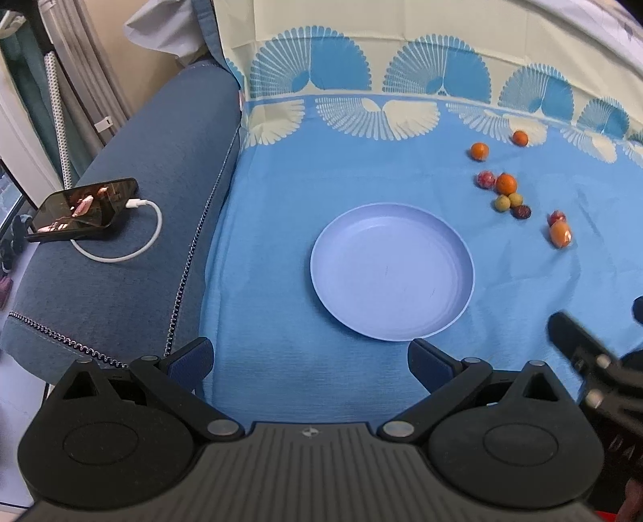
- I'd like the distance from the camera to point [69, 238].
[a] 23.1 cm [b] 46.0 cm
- a
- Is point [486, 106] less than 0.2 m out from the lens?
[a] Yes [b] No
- b
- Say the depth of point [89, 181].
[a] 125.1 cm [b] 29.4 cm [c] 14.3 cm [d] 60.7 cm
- b
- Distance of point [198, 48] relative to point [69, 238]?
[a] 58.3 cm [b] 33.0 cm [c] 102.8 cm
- a
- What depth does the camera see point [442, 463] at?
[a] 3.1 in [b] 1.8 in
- b
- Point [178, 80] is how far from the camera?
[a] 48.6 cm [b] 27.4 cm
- a
